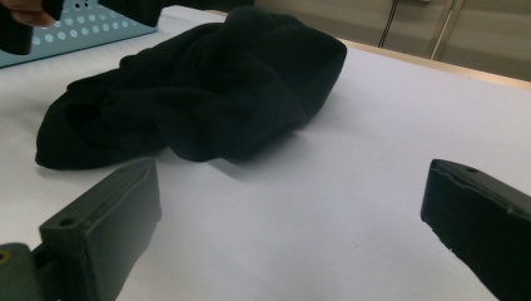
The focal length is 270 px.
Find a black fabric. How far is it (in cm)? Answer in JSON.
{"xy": [231, 84], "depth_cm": 21.8}
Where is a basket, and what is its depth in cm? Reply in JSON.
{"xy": [90, 26], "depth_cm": 37.8}
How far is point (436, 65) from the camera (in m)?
0.431
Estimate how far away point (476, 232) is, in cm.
7.1
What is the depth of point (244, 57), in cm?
22.3
